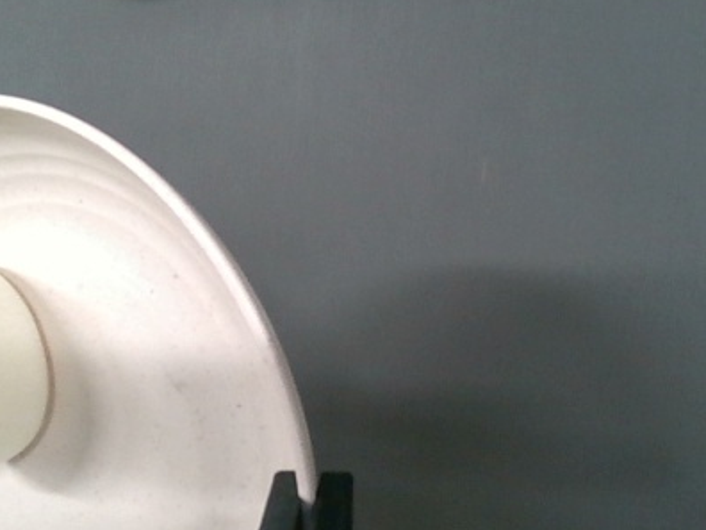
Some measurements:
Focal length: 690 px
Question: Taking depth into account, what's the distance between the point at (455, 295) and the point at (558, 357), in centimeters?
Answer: 5.4

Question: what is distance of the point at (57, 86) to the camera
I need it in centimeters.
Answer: 40.9

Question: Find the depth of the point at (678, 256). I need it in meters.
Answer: 0.284

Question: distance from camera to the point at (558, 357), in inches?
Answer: 12.0

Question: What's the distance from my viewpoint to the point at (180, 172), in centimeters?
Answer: 37.9

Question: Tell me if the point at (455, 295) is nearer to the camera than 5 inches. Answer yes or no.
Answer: No

